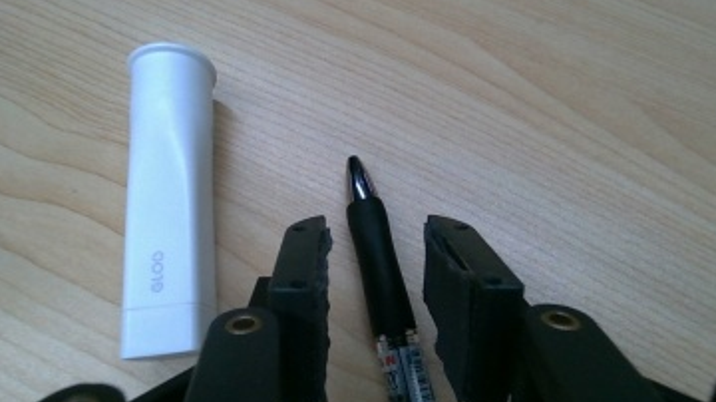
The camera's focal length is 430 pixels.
- the white tube breadth (millimetres): 22
